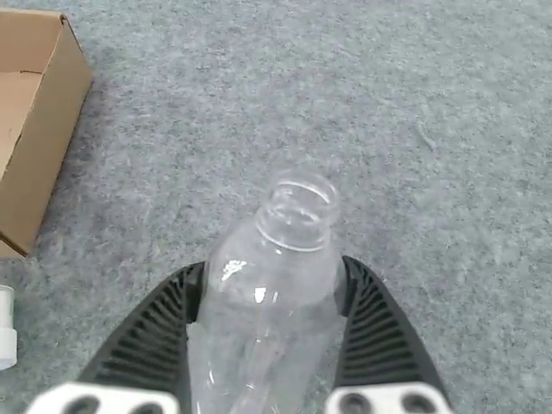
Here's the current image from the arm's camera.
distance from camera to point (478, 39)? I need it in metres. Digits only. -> 0.435
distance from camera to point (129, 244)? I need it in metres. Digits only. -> 0.264
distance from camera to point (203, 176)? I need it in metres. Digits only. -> 0.303
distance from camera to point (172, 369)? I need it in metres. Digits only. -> 0.087
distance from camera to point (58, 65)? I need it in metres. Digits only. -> 0.268
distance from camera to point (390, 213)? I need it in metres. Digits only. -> 0.301
